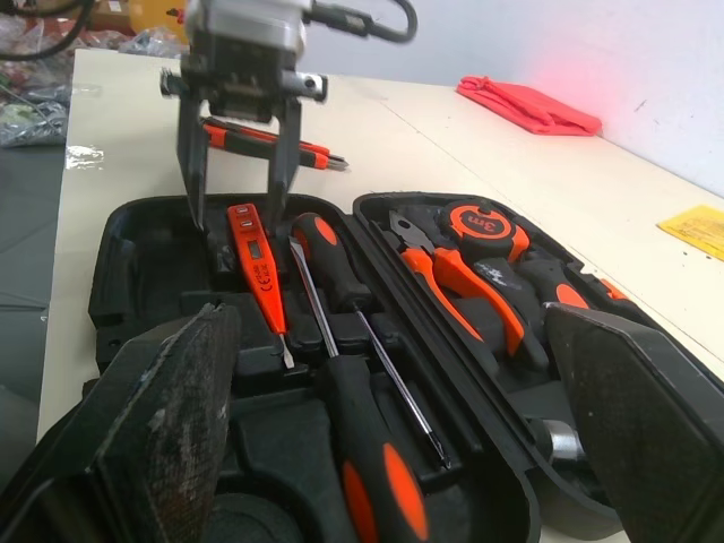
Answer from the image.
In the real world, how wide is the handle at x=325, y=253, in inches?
0.9in.

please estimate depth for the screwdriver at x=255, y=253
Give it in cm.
25.0cm.

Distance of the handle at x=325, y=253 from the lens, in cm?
26.4cm.

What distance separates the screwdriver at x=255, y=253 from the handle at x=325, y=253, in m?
0.041m.

